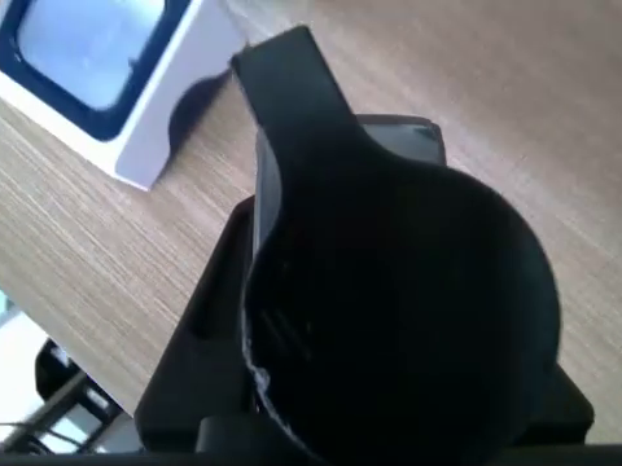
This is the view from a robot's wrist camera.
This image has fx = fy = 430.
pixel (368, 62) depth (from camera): 255 millimeters
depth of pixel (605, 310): 251 millimeters
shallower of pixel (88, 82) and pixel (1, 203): pixel (88, 82)
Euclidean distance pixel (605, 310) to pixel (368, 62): 200 millimeters
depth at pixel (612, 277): 250 millimeters
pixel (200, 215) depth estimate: 259 millimeters
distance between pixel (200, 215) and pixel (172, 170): 33 millimeters
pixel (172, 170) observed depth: 260 millimeters
